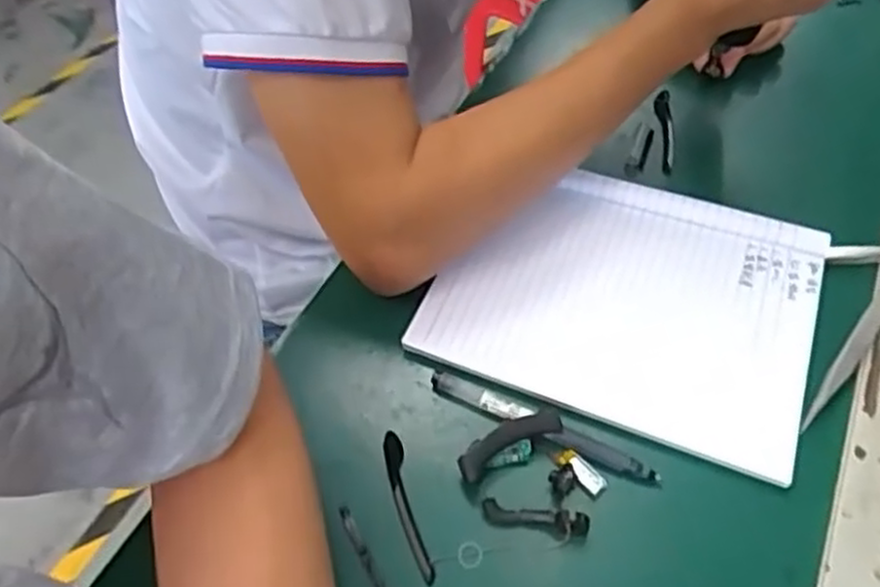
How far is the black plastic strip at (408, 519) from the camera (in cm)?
36.8
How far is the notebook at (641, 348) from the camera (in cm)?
43.2
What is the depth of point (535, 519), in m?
0.35
